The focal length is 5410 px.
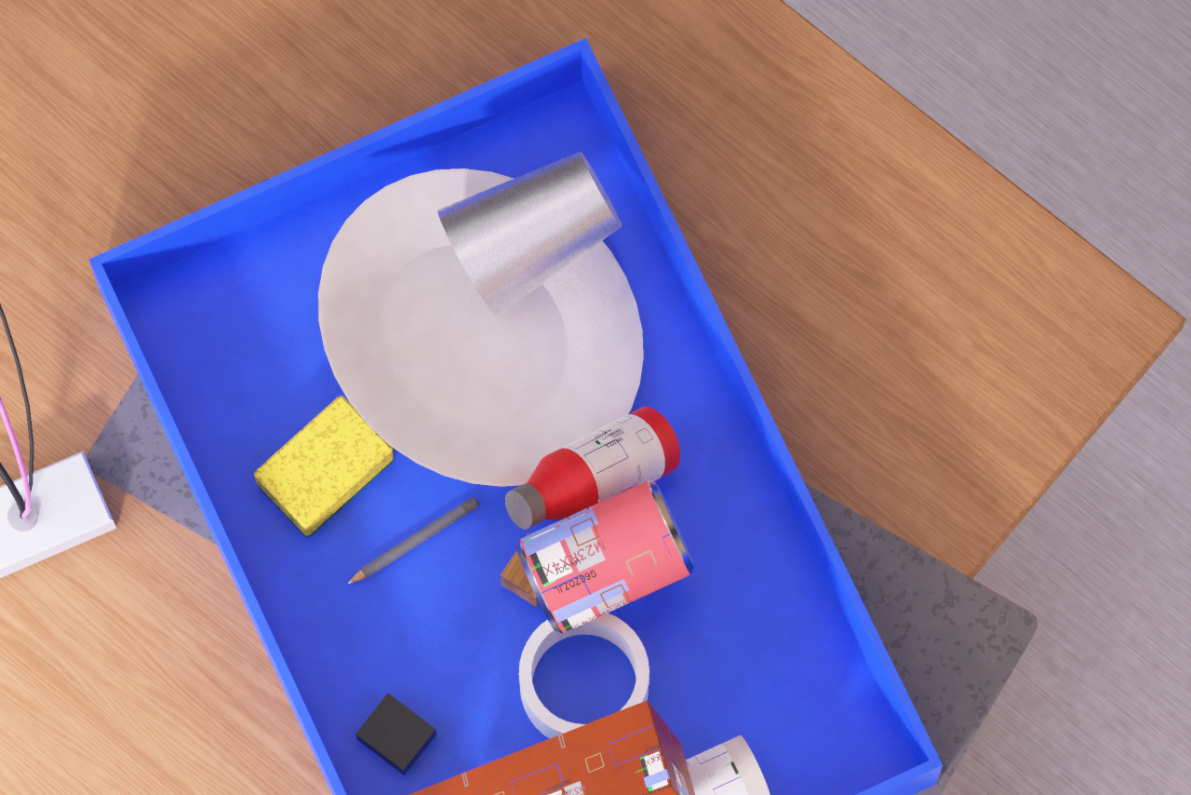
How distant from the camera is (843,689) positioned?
393.7 cm

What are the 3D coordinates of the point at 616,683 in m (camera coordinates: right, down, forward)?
(0.015, 0.208, 3.939)

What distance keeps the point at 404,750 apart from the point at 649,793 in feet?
0.78

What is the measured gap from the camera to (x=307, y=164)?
156.01 inches

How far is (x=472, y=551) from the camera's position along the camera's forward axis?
3.96 metres

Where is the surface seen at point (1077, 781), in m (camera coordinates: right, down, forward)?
(0.411, 0.328, 4.623)

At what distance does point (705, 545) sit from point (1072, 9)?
1.01 m

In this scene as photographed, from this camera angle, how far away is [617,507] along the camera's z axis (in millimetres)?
3849

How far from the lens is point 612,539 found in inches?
151.06

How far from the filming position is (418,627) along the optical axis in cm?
394.9

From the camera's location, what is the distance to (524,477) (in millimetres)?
3922

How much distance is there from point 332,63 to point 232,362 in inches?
9.58

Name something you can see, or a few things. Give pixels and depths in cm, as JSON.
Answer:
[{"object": "plate", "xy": [462, 355], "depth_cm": 396.2}, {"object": "can", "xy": [605, 557], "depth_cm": 383.6}]

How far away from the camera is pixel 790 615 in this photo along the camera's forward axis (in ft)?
12.96

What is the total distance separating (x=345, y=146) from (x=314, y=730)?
0.43m
